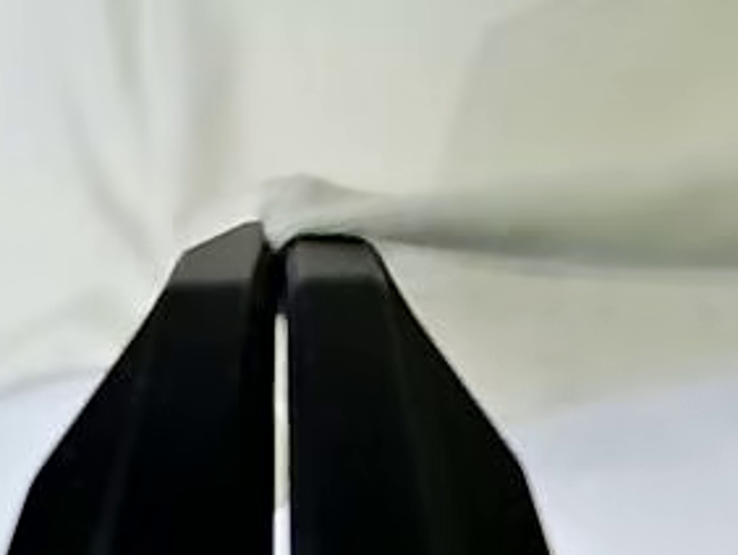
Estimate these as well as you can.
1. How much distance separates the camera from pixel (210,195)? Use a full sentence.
The distance between the lens and pixel (210,195) is 203 millimetres.
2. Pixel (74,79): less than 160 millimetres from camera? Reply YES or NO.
NO
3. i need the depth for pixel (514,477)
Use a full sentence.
The distance between the lens and pixel (514,477) is 64 millimetres.
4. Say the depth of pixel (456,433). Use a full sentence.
The range from the camera to pixel (456,433) is 65 millimetres.
